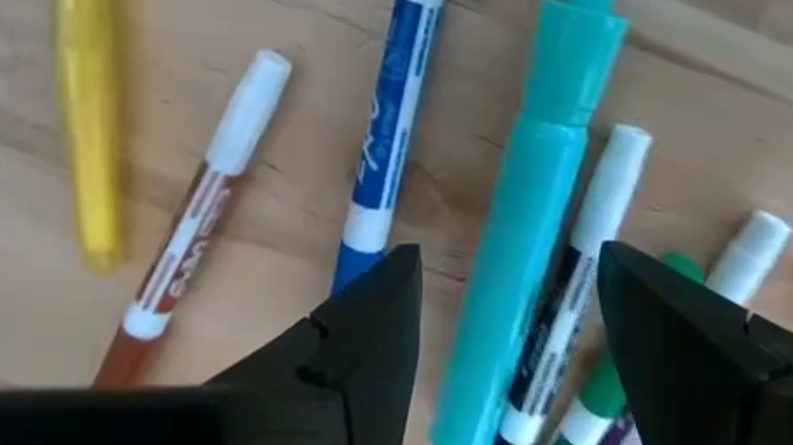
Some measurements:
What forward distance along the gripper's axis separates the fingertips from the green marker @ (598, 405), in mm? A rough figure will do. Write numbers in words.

Twenty-three millimetres.

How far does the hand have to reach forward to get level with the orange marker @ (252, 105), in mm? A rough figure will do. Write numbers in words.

Thirty-three millimetres.

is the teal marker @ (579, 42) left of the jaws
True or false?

False.

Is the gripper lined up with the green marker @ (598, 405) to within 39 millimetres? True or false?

False.

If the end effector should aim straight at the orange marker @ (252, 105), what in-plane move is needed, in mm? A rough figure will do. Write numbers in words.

Sixty millimetres to the left and twenty-three millimetres up.

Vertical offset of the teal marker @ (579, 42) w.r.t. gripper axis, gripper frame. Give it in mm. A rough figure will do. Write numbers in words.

Thirty-nine millimetres up.

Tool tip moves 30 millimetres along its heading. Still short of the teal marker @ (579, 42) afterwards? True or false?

False.

